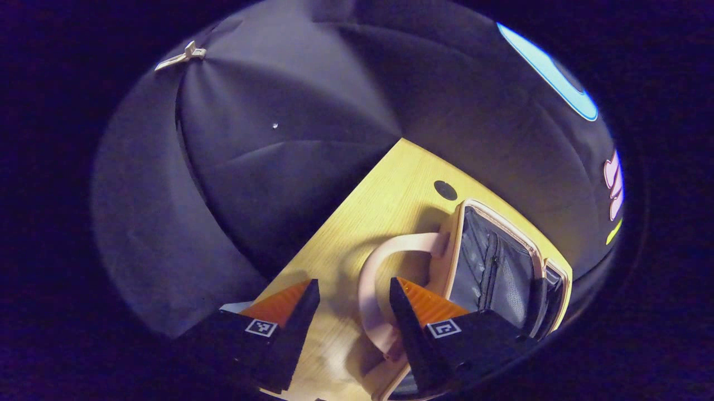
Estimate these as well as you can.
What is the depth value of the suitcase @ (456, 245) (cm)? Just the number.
15.8

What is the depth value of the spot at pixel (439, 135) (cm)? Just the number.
34.7

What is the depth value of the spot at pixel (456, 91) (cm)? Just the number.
22.9

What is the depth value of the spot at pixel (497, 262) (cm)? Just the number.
18.0

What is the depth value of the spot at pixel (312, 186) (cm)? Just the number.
40.8

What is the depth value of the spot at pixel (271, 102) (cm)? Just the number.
25.0

